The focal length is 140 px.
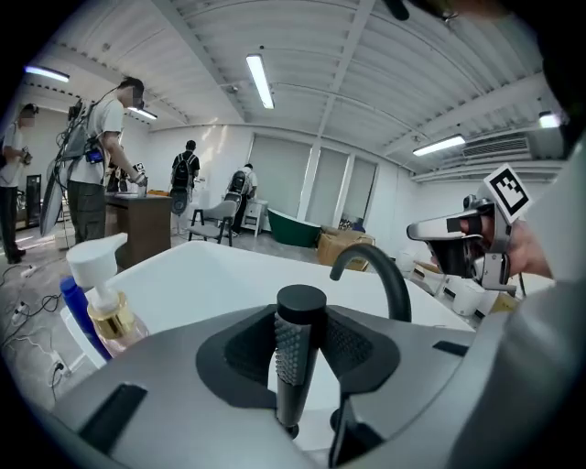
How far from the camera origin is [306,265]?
0.76 m

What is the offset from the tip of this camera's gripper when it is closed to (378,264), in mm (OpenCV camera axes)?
(93, -21, 41)

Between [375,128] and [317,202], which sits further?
[317,202]

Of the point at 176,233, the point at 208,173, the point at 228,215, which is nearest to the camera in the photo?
the point at 228,215

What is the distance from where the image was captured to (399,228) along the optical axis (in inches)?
139.60

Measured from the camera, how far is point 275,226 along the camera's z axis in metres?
2.97

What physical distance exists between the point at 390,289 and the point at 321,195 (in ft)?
12.06

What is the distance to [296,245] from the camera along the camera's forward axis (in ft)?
10.11

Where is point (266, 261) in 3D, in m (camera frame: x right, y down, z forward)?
(-0.146, 0.126, 0.712)

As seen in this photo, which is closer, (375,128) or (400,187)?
(375,128)

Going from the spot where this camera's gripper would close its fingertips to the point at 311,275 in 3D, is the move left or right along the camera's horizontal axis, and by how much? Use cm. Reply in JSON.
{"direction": "right", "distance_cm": 7.6}

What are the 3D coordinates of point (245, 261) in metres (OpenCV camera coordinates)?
(-0.256, 0.125, 0.696)

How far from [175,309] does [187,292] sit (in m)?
0.11

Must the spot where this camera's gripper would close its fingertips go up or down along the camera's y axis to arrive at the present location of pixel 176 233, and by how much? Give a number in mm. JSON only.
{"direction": "up", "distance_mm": 138}

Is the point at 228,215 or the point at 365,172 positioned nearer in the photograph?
the point at 228,215

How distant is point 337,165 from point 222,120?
328.2cm

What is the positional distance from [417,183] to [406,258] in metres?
2.39

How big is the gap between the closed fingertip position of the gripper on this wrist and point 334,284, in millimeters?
576

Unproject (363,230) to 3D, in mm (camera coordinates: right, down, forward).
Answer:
(1715, -182, 3280)

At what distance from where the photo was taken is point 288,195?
11.503 ft

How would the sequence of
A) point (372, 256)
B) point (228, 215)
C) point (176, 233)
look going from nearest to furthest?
point (372, 256), point (228, 215), point (176, 233)

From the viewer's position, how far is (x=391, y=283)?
0.419 feet

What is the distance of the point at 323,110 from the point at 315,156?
3.842ft

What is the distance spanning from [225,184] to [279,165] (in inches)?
58.57

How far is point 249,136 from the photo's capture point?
3.00 metres

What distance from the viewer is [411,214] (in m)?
3.45

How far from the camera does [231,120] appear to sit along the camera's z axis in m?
2.74
